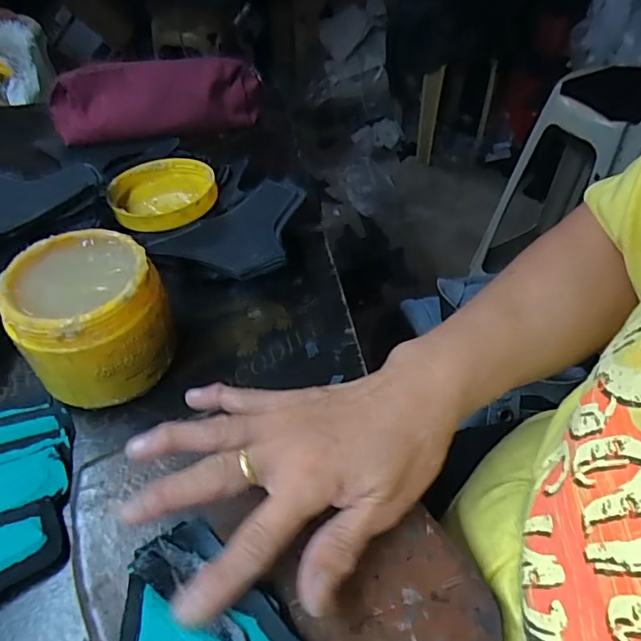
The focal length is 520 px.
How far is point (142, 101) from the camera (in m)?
0.578
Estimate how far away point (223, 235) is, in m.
0.427
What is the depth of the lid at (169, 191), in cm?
47.0
